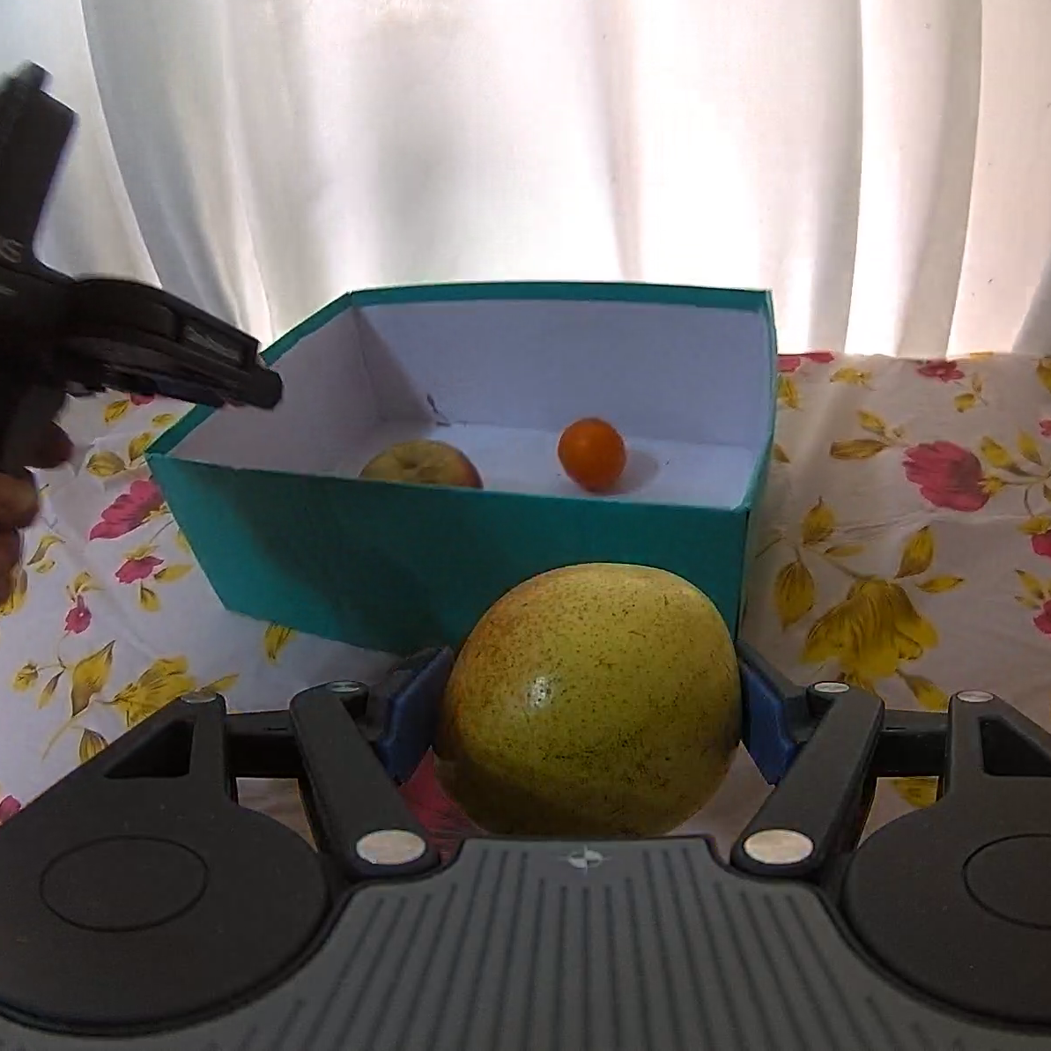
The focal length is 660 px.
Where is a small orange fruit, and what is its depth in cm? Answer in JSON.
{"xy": [592, 448], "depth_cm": 37.5}
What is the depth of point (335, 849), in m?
0.056
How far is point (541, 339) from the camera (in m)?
0.408
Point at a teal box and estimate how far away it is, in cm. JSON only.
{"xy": [489, 368], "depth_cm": 43.2}
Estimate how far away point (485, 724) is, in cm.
10.0
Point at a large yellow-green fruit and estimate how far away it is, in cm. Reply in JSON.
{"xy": [592, 703], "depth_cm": 9.6}
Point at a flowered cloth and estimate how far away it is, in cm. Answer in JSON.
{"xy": [964, 523], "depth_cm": 33.3}
